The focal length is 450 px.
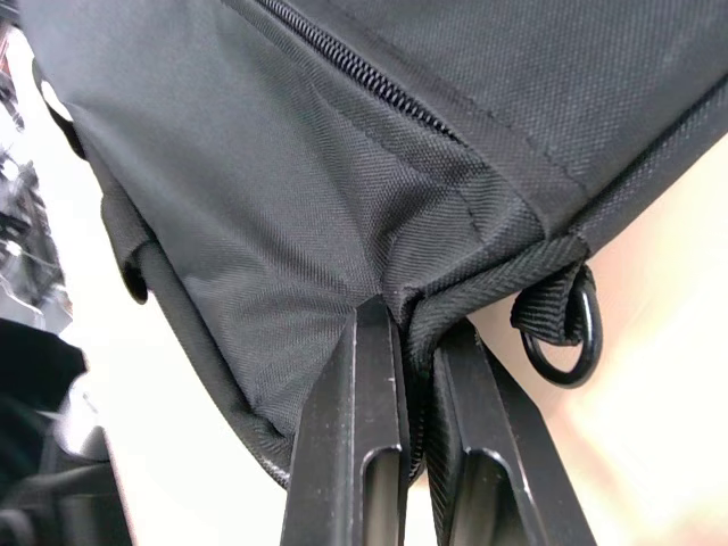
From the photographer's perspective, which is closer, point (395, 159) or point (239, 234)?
point (395, 159)

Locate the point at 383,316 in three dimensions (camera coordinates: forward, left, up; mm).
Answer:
(79, -4, -8)

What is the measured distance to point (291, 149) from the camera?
0.121 metres

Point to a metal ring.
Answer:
(588,328)

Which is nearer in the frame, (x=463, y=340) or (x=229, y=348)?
(x=463, y=340)

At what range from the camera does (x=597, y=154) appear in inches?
2.71

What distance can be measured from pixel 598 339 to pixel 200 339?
12.6cm

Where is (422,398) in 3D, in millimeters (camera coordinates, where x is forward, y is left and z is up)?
(74, -10, -21)

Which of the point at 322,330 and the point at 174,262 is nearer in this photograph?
the point at 322,330

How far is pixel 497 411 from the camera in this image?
0.064 metres

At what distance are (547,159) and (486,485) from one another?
4.9 cm

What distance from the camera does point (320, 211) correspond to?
113 millimetres

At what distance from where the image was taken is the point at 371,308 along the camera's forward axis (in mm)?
83

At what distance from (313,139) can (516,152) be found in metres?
0.059

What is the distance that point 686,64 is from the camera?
0.073m

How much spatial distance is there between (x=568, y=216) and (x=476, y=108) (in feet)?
0.085

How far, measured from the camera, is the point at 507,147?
0.237ft

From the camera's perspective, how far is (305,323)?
0.116m
